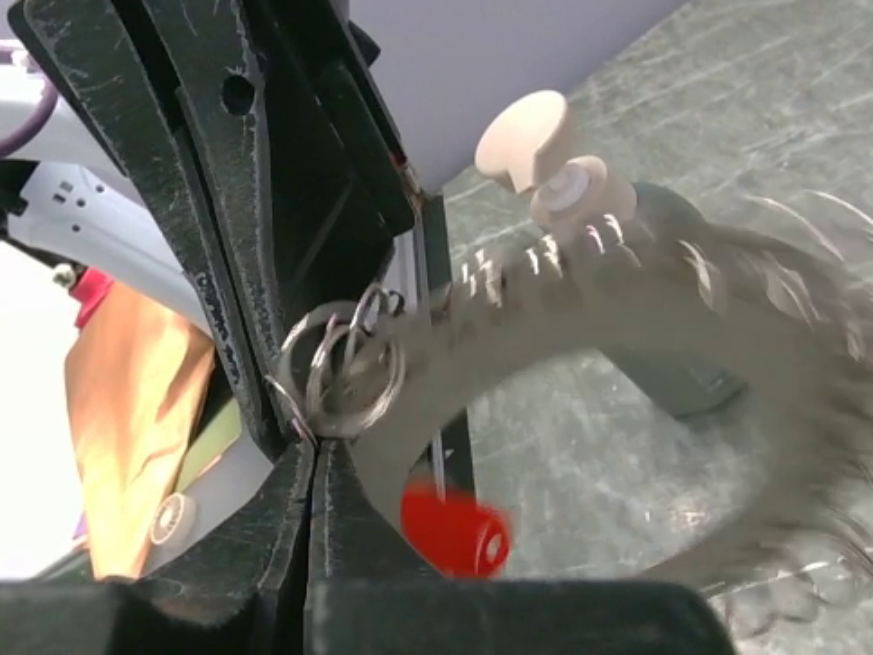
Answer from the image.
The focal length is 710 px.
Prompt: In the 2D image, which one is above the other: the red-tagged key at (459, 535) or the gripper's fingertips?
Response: the gripper's fingertips

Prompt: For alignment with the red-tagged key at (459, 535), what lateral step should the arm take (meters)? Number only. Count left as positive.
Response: -0.03

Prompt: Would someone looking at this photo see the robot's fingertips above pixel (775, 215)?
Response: no

